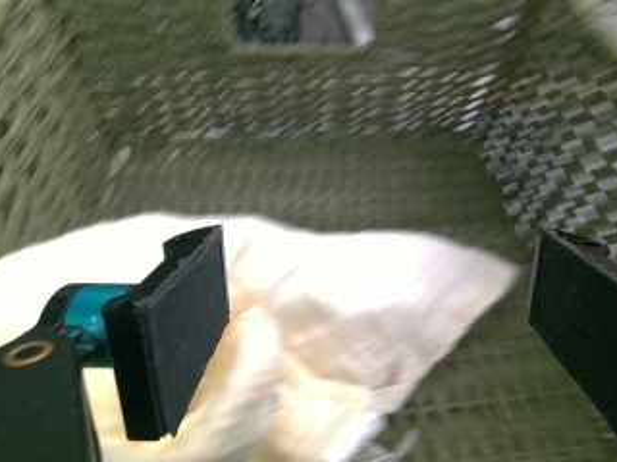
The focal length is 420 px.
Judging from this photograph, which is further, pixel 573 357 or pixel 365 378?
pixel 365 378

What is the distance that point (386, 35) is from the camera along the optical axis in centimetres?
24.4

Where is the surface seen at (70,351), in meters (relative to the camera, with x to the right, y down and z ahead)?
(-0.035, 0.018, 0.064)

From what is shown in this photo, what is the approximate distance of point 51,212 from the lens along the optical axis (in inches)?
8.11

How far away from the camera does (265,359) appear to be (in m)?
0.17

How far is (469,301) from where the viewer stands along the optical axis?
0.706 feet

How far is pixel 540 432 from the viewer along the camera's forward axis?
0.607 feet

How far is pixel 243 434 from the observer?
162 millimetres

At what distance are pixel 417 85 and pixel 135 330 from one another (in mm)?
253

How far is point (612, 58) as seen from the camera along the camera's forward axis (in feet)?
0.56

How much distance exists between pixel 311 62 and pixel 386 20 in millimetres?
50

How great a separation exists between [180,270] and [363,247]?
14.1 cm

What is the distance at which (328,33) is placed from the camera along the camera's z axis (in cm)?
165.2

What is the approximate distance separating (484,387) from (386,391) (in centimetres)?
5.1

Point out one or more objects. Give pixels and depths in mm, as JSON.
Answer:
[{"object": "cloth", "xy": [344, 297], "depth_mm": 197}, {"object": "basket wall", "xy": [315, 124], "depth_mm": 292}]

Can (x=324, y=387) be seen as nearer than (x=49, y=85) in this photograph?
Yes

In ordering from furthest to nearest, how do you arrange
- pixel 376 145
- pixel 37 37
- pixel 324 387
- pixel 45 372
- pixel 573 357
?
pixel 376 145
pixel 37 37
pixel 324 387
pixel 573 357
pixel 45 372

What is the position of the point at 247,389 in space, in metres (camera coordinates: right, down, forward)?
(-0.023, 0.063, 0.166)
